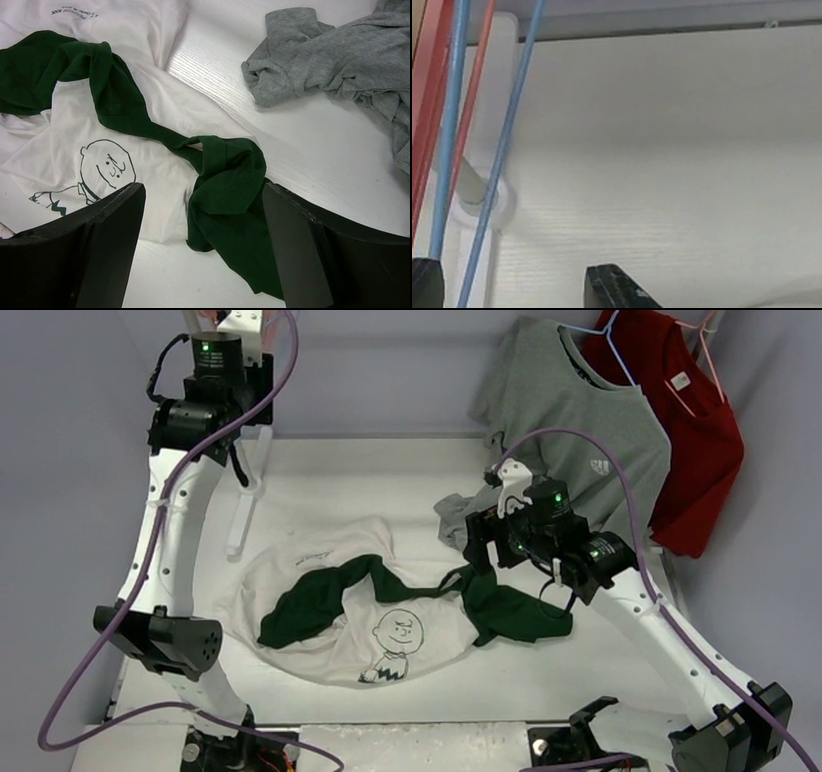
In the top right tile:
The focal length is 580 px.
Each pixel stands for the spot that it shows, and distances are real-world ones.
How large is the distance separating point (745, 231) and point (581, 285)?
151mm

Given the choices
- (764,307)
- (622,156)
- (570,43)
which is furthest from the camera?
(570,43)

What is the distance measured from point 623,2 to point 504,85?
0.477 ft

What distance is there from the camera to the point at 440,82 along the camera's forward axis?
0.232 metres

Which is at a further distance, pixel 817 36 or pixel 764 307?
pixel 817 36

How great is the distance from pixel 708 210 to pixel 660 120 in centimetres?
9.7

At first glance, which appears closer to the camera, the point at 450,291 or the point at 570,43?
the point at 450,291

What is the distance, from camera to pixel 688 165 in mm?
549

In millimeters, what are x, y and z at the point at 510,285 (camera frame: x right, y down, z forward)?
(-97, 120, 517)

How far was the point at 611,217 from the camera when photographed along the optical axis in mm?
535

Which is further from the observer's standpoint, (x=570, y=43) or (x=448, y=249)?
(x=570, y=43)

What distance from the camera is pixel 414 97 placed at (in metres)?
0.224

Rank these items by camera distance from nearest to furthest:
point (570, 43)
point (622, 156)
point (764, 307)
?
point (764, 307)
point (622, 156)
point (570, 43)

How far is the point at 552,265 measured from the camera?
1.713 feet

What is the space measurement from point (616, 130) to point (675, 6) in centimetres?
14.5

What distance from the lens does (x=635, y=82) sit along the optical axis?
57.9cm

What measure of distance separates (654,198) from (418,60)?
339mm

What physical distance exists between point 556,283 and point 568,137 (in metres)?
0.140

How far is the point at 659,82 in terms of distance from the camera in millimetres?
578

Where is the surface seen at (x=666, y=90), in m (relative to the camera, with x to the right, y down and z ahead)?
(0.045, -0.060, 0.575)

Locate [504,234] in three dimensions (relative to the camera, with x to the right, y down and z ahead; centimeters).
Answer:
(-10.5, 7.5, 53.3)

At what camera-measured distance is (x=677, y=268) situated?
0.517 m

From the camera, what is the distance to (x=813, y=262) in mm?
516
